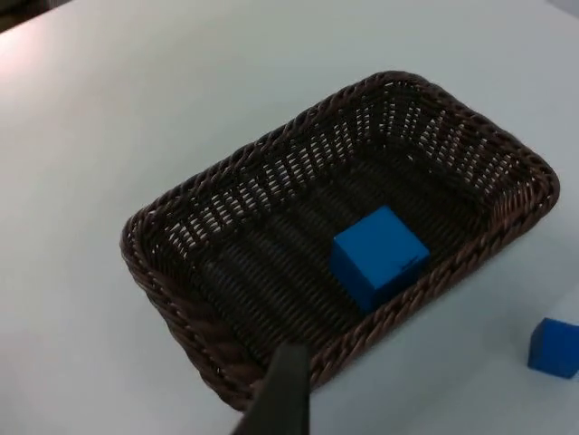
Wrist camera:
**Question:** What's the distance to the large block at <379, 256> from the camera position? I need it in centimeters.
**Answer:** About 38.6 centimeters

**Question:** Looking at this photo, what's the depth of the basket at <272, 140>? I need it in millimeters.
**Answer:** About 452 millimeters

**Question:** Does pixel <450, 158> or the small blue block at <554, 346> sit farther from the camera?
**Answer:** Pixel <450, 158>

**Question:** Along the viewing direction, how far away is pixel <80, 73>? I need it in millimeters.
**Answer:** About 617 millimeters

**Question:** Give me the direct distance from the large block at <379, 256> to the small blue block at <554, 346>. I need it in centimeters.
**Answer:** About 13.2 centimeters

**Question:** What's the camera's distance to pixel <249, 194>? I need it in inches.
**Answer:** About 18.1 inches

